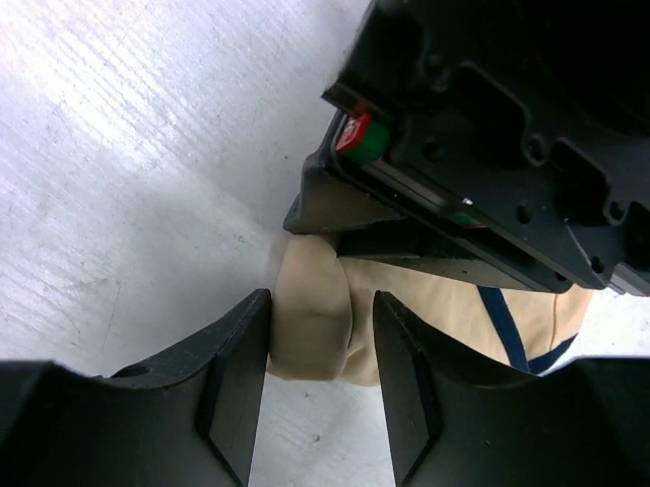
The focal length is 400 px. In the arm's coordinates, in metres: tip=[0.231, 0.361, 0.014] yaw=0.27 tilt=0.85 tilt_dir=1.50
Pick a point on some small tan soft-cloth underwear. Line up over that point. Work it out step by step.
Small tan soft-cloth underwear: at (321, 327)
Going straight down, the gripper lands at: (315, 292)
Gap right in the picture: about -0.001 m
Gap up in the picture: about -0.011 m
Picture right, in the arm's axes = (cos(yaw), sin(yaw)) = (cos(0.27), sin(0.27)) = (0.964, 0.267)
Picture up, in the arm's axes = (-sin(yaw), cos(yaw)) = (-0.267, 0.964)
Move = gap right * picture right + gap up * picture up = -0.001 * (0.964, 0.267) + (-0.011) * (-0.267, 0.964) = (0.002, -0.011) m
New position = tip + move = (0.231, 0.361) + (0.002, -0.011) = (0.233, 0.350) m
Distance to move = sqrt(0.002^2 + (-0.011)^2) = 0.011 m
Already lined up (within 0.02 m)? 0.011 < 0.02, so yes
